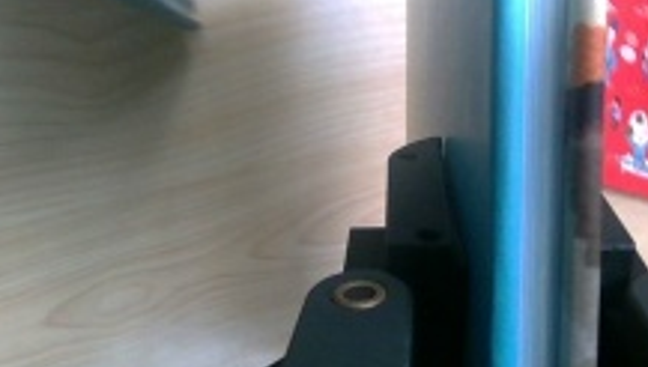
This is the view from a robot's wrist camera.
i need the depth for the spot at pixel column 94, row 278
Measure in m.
0.318
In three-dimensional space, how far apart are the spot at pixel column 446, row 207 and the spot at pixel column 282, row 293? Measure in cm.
27.5
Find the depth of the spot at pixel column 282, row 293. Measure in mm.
357
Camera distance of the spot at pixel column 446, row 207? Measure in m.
0.090
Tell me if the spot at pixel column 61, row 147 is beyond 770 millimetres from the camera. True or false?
False.
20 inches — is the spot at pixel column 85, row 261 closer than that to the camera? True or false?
True.
